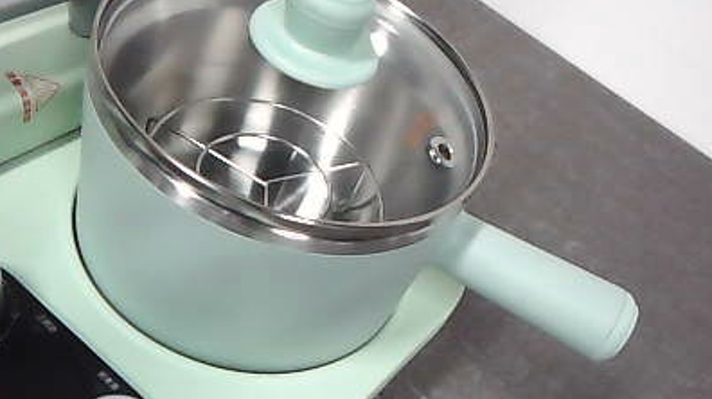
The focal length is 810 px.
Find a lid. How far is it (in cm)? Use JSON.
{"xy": [281, 51], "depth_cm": 28.6}
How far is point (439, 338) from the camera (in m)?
0.449
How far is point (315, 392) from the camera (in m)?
0.335
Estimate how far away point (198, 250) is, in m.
0.279
